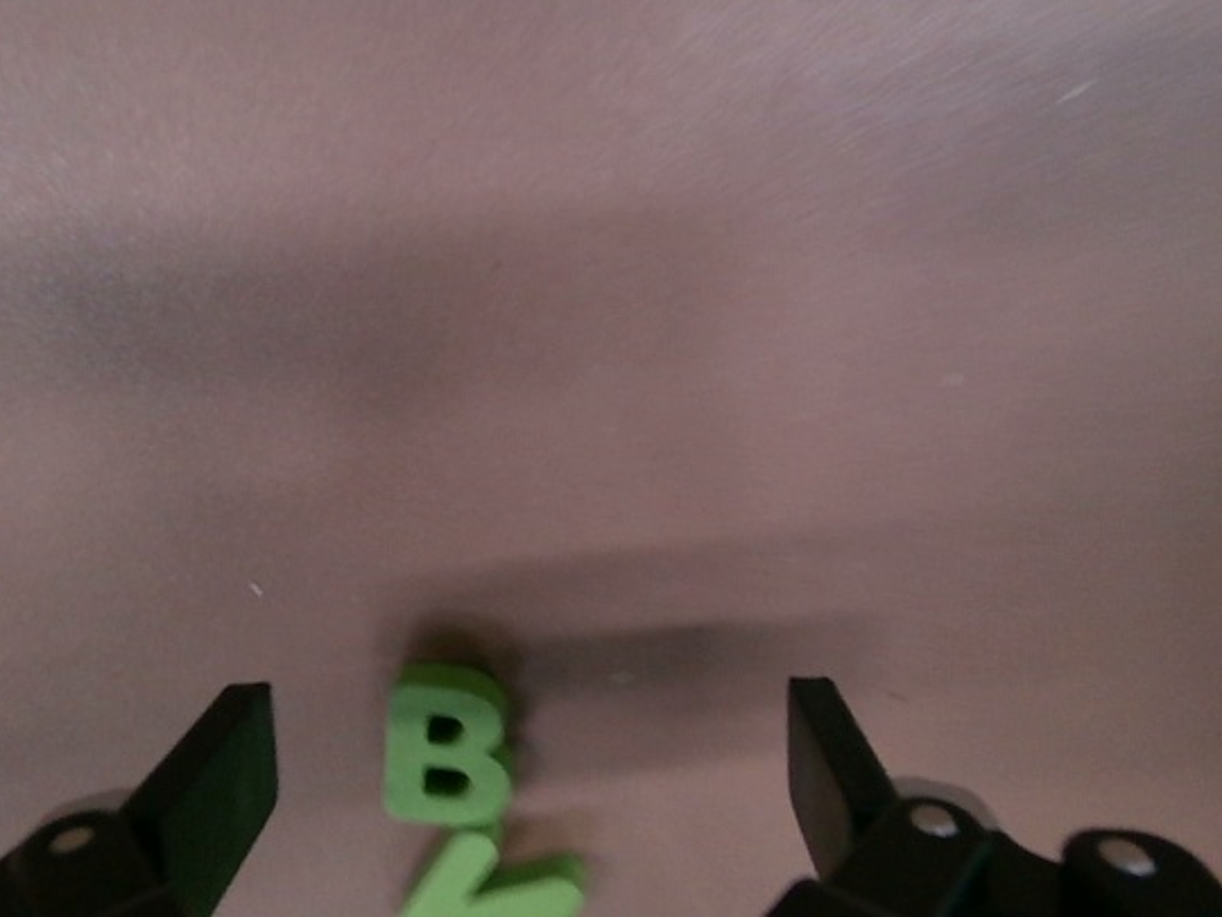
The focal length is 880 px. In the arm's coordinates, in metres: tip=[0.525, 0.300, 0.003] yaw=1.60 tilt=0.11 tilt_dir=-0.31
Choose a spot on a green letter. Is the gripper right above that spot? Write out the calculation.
Green letter: at (444, 775)
Spot straight below the gripper: (535, 668)
Gap right in the picture ≈ -0.019 m
Gap up in the picture ≈ -0.023 m
Picture right, in the arm's axes = (cos(yaw), sin(yaw)) = (cos(1.60), sin(1.60)) = (-0.029, 1.000)
Picture up, in the arm's axes = (-sin(yaw), cos(yaw)) = (-1.000, -0.029)
Move = gap right × picture right + gap up × picture up = -0.019 × (-0.029, 1.000) + (-0.023) × (-1.000, -0.029) = (0.024, -0.018) m
Target = tip + move = (0.525, 0.300) + (0.024, -0.018) = (0.549, 0.282) m
Distance to move = √(0.024² + (-0.018)²) = 0.030 m
Lined up (within 0.02 m)? 0.030 ≥ 0.02, so no
